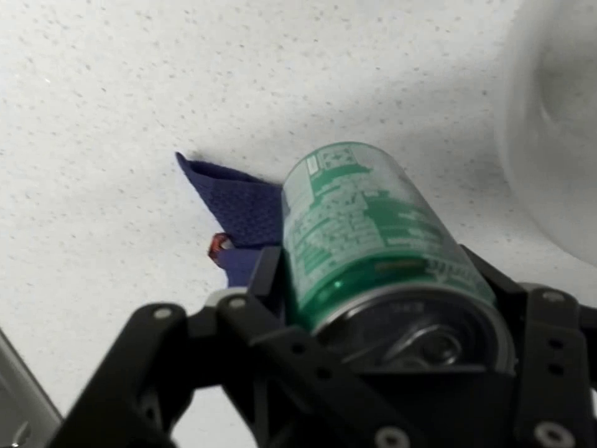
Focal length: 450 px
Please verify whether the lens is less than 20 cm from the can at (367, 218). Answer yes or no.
Yes
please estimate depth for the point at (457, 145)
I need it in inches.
It's roughly 12.3 in from the lens.
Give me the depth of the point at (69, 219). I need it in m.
Maybe 0.364 m.
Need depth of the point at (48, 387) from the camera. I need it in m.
0.468 m from the camera.
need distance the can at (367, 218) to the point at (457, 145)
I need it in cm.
They're about 20.2 cm apart.
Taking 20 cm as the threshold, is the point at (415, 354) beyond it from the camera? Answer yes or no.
No
